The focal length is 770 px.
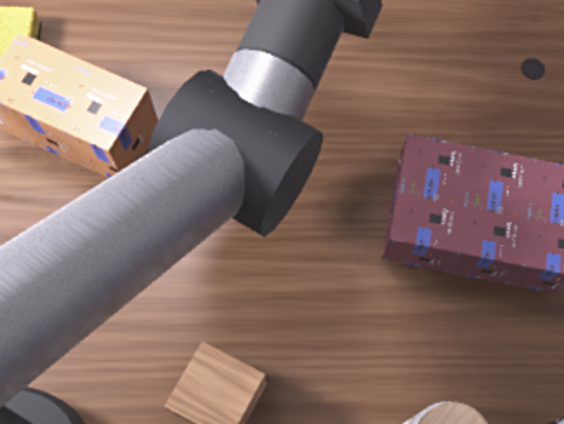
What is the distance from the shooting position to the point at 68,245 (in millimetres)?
444

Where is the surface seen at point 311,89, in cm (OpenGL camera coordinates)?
(2.3, 9.4, -59.6)

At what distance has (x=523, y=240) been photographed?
647 mm

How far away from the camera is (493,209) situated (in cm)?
65.7

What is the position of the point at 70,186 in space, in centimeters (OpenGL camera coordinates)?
(-19.2, 2.3, -72.9)

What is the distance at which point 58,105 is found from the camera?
674 mm

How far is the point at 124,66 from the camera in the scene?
0.774 metres

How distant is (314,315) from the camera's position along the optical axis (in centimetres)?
68.6

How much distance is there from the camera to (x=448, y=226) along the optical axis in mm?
652

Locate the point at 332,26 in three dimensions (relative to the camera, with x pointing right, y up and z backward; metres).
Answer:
(0.039, 0.144, -0.599)

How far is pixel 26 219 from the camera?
0.718 meters

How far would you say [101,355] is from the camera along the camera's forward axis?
675mm
